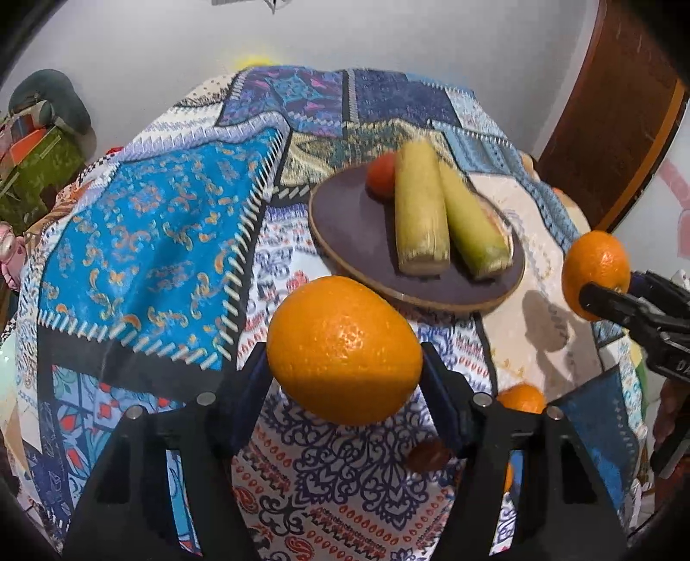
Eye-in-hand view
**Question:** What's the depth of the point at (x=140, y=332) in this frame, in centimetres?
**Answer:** Depth: 13.2 centimetres.

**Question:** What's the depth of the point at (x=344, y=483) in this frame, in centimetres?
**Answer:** Depth: 11.1 centimetres.

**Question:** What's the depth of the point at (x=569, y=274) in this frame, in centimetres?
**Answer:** Depth: 12.8 centimetres.

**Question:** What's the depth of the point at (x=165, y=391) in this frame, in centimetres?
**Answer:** Depth: 11.6 centimetres.

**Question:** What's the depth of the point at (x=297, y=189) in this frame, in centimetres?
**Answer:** Depth: 23.7 centimetres.

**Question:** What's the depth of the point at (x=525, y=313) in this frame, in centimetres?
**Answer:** Depth: 18.6 centimetres.

